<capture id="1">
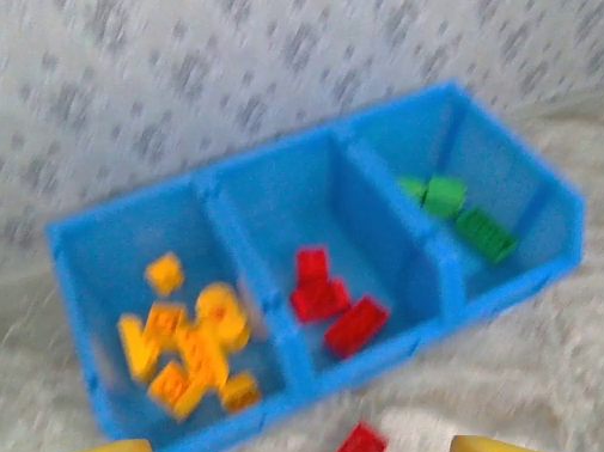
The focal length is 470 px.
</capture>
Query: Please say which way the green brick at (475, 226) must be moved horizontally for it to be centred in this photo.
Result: Left
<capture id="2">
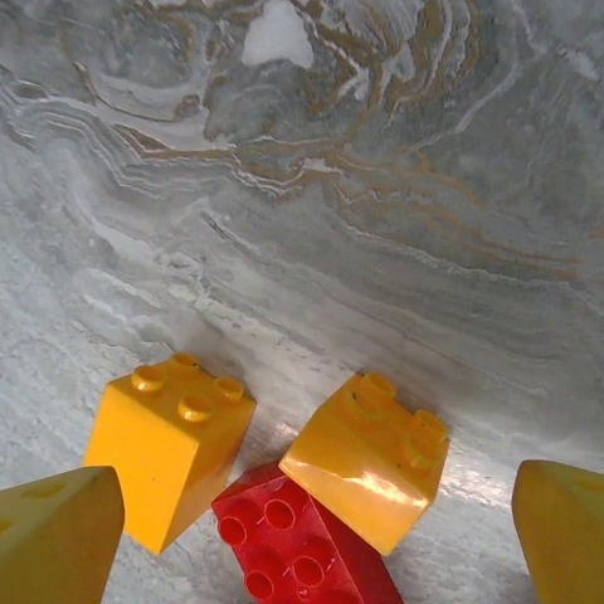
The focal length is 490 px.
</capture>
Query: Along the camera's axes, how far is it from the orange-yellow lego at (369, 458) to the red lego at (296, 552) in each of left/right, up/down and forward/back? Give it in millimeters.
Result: 17 millimetres left; 33 millimetres down; 24 millimetres forward
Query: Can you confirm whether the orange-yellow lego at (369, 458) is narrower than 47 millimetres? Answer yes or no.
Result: Yes
